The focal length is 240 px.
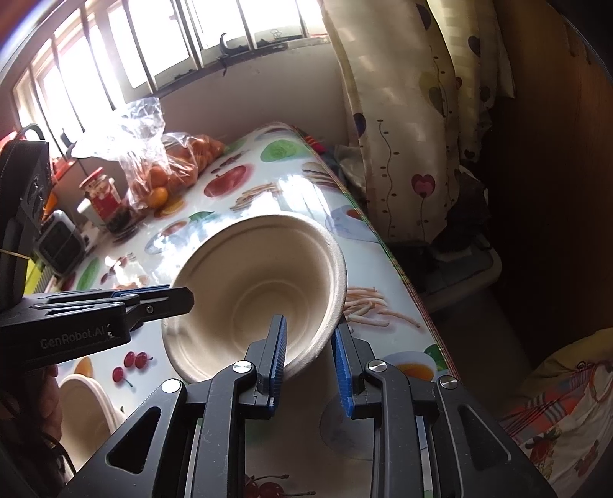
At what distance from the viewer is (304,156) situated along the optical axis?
341mm

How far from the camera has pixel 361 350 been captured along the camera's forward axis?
8.9 centimetres

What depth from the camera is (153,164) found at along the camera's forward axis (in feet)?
1.141

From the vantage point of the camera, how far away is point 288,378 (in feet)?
0.329

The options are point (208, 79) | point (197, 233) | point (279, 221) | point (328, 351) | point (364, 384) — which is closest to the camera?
point (364, 384)

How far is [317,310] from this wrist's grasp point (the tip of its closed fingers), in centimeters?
2.5

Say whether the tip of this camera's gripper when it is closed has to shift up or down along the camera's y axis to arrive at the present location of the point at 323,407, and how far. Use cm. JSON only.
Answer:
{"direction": "down", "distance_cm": 5.5}

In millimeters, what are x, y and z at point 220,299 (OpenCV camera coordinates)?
(-68, 32, 180)

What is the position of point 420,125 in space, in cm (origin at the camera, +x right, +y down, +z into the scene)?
(17.9, -21.1, 29.2)

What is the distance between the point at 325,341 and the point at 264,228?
0.103 m

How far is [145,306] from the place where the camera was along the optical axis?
10.9 centimetres

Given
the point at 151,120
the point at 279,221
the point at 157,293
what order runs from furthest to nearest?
1. the point at 151,120
2. the point at 279,221
3. the point at 157,293

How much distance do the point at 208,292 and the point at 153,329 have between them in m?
0.095

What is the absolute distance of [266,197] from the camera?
0.287 meters

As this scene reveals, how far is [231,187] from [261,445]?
1.104 feet

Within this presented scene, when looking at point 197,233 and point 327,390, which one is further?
point 197,233

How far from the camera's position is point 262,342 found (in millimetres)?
96

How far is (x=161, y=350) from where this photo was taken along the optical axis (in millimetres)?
182

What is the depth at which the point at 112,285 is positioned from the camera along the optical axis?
264 millimetres

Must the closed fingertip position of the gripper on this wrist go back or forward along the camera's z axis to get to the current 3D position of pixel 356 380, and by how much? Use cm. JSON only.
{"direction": "back", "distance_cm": 5.6}

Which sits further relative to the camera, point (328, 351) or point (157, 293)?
point (328, 351)

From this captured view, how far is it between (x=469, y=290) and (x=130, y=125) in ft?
2.933

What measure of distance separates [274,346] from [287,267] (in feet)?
0.293

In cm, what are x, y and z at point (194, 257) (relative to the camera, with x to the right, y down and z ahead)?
(-8.9, -0.2, 17.4)

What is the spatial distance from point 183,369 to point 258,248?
0.105m

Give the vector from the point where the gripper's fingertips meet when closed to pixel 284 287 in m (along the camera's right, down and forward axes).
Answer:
(-0.018, -0.016, 0.051)

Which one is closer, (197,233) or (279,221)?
(279,221)
